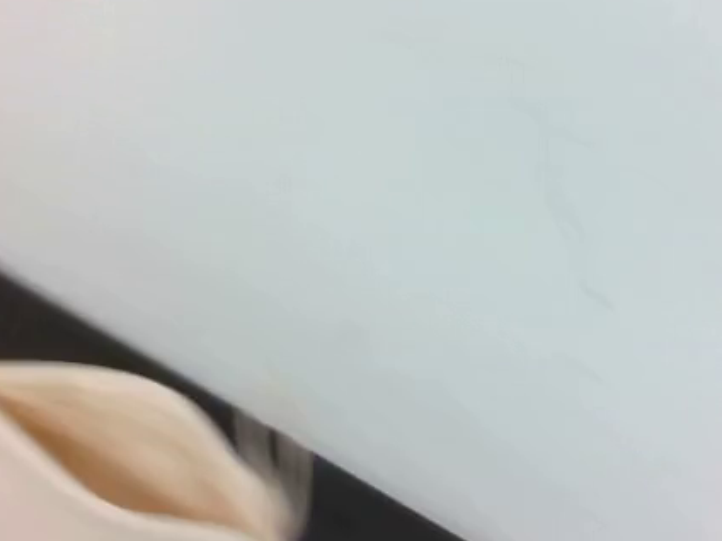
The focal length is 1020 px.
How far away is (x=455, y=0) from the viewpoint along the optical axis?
0.484 m

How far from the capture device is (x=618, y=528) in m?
0.568

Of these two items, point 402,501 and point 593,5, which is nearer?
point 593,5

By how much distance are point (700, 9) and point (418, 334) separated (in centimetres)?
23.1

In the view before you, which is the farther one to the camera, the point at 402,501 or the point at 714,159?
the point at 402,501

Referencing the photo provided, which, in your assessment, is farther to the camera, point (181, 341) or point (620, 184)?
point (181, 341)

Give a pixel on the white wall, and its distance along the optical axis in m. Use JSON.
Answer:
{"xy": [552, 80], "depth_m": 0.480}

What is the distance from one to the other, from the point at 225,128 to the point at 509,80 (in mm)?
169

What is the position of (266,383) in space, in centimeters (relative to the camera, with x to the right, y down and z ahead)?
(-5.8, 7.0, 63.7)

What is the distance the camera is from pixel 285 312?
1.988 ft

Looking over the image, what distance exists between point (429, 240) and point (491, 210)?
4.0 centimetres

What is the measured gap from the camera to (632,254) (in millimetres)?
498

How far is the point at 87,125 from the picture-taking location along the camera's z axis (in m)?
0.611

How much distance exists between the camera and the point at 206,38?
1.808ft

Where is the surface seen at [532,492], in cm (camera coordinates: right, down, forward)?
(9.7, 12.6, 58.2)

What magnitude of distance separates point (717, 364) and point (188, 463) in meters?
0.262

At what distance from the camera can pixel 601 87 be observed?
47.1 cm

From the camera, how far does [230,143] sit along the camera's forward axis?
0.573 meters
